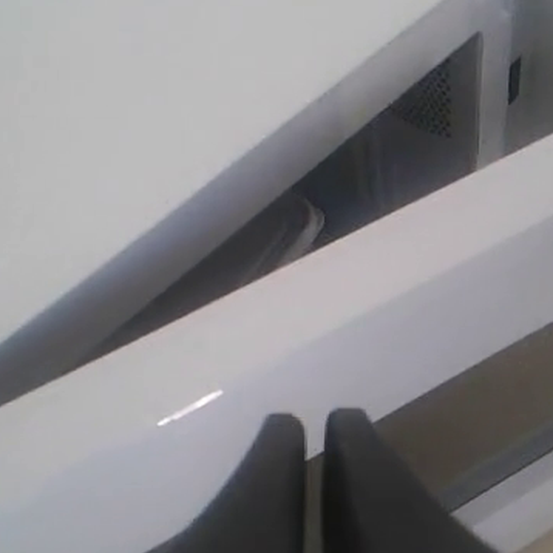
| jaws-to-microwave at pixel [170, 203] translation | left 1.8 inches; up 0.6 inches; forward 5.0 inches |
